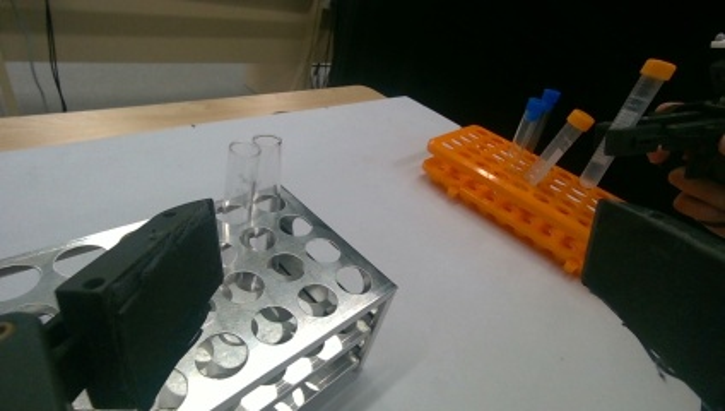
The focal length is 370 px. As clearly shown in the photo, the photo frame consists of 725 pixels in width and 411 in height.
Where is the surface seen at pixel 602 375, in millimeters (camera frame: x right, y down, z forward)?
(175, 123, 264)

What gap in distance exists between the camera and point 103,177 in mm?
305

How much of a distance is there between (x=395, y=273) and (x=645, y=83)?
0.238 meters

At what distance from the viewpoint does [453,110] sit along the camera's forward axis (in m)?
1.297

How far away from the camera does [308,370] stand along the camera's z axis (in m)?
0.171

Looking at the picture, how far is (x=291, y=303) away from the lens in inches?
6.32

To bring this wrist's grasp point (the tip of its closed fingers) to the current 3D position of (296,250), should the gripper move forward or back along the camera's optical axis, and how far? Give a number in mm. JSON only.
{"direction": "forward", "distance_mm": 75}

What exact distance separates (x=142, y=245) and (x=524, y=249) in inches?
14.54

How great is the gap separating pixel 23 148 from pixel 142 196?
0.485 feet

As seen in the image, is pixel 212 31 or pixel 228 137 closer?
pixel 228 137

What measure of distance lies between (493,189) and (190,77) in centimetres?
218.0

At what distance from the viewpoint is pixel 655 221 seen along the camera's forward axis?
75mm

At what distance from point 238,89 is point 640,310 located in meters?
2.298

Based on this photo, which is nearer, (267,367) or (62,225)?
(267,367)

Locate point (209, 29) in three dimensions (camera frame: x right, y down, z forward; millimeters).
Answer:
(-604, -698, 1472)

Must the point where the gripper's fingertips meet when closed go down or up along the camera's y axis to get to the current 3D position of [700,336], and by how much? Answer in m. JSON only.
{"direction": "down", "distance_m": 0.017}

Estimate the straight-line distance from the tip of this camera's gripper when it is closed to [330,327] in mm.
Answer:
69

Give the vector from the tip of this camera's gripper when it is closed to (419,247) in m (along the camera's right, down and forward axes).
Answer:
(0.043, 0.032, 0.222)

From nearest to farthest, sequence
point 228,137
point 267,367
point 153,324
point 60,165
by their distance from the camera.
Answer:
point 153,324, point 267,367, point 60,165, point 228,137

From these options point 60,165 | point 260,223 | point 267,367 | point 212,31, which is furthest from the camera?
point 212,31

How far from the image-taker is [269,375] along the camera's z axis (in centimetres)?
13.9

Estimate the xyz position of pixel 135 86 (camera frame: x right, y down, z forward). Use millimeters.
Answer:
(-1144, -602, 1873)

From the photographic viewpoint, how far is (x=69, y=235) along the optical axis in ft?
0.818

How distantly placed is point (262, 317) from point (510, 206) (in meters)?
0.315

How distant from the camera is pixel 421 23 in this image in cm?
133.9

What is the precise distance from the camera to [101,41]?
126.3 centimetres

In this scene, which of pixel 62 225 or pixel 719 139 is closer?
pixel 62 225
